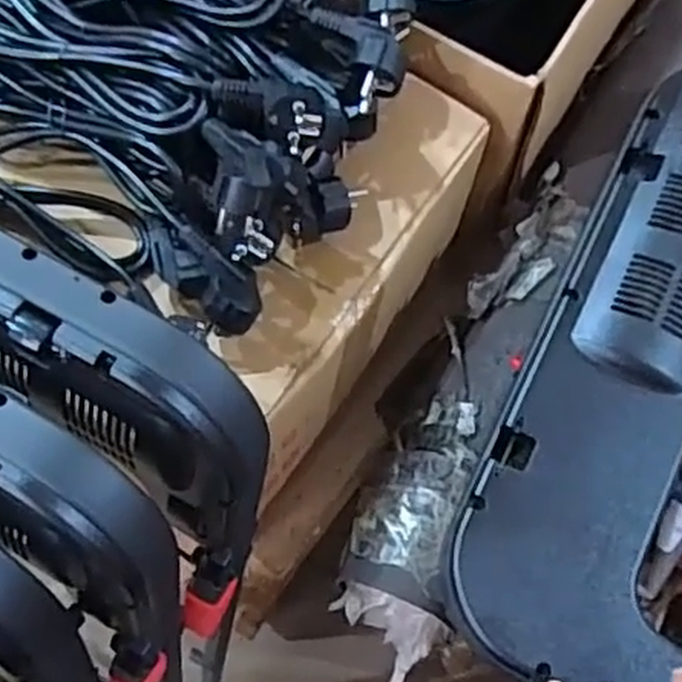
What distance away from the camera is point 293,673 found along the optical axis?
1336mm

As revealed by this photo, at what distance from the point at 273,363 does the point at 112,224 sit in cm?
15.9

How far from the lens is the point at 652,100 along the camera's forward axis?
667 millimetres

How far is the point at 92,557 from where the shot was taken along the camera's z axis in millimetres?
431

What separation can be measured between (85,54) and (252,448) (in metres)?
0.28

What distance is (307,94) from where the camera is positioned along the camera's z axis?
1.704ft

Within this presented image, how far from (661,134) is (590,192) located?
2.51 inches

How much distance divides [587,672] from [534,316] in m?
0.25

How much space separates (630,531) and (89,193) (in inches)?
17.40

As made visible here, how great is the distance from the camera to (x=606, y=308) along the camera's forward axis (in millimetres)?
595

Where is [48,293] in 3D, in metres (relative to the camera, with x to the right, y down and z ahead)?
(-0.154, -0.024, 0.450)

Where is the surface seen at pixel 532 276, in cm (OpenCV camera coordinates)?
(14.1, -4.5, 65.7)

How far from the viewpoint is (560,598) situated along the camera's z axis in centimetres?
52.7

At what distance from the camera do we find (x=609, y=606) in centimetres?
52.5

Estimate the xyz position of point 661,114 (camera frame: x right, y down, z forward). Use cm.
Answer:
(23.1, -16.2, 65.6)

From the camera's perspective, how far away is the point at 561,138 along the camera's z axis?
736mm

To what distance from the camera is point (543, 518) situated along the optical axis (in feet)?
1.79

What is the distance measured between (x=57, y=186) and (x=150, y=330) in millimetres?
237
